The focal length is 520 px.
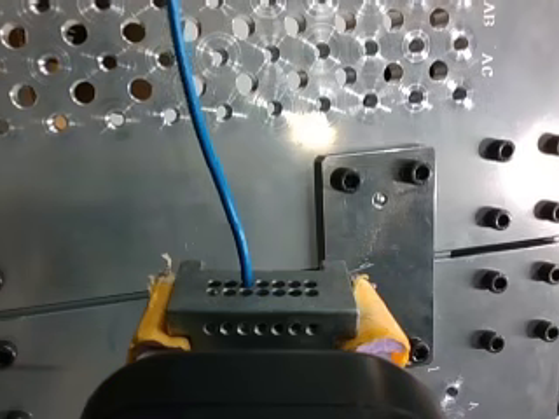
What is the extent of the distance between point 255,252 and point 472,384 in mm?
130

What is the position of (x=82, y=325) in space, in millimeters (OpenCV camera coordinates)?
(-77, 46, 203)

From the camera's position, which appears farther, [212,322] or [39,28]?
[39,28]

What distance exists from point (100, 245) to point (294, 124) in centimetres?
8.9

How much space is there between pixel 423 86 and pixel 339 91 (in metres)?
0.036

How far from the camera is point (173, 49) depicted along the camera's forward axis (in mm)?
186

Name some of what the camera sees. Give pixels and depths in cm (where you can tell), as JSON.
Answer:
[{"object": "blue cable", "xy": [208, 147]}, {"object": "perforated table", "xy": [13, 199], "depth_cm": 18.7}, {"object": "black plate", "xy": [378, 236], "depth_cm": 22.3}]

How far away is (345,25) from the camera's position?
207 mm

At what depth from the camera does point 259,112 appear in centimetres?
20.5

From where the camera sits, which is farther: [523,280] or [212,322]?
[523,280]

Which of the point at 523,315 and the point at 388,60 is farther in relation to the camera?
the point at 523,315

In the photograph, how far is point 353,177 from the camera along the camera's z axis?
0.698 ft

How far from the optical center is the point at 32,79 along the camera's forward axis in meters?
0.181

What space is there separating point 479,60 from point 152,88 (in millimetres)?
134

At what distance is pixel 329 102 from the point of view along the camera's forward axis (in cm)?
21.2

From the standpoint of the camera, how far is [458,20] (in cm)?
21.9

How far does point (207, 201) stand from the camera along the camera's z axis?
206mm

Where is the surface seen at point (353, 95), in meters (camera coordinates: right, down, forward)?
(0.030, -0.046, 0.214)
